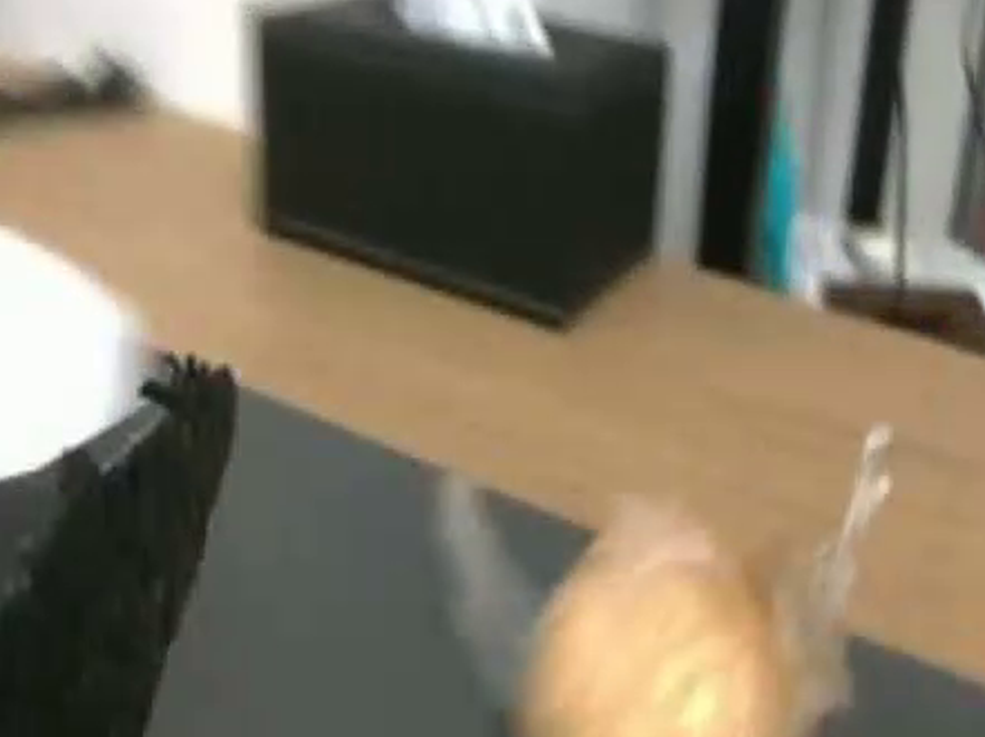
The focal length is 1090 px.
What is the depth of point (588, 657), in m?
0.285
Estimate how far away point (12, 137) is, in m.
0.721
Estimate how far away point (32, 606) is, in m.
0.084
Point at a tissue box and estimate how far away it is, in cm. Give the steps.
Position in the image: (454, 157)
Edge pixels: (256, 114), (657, 193)
Size in the image = sqrt((657 - 256)^2 + (193 - 114)^2) = 409 px
True size: about 22.6 cm
Depth = focal length * true size / size in the image = 1090 * 22.6 / 409 = 60.2 cm
